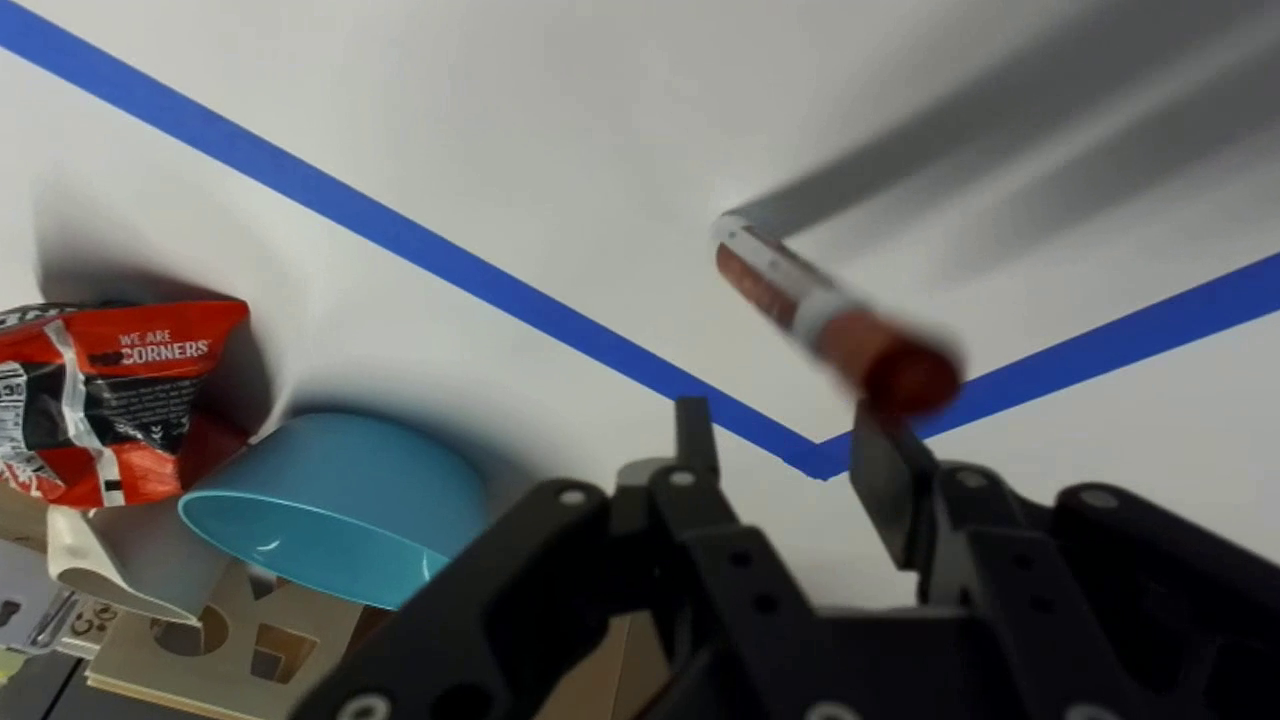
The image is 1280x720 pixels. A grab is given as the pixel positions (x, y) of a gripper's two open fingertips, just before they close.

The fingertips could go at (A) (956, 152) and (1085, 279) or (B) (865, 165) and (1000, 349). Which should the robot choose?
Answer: B

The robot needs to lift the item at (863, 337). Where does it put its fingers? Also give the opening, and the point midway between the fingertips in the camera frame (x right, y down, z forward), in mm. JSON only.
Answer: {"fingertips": [[702, 351], [1070, 267]], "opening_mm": 84, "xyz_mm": [49, -11, 166]}

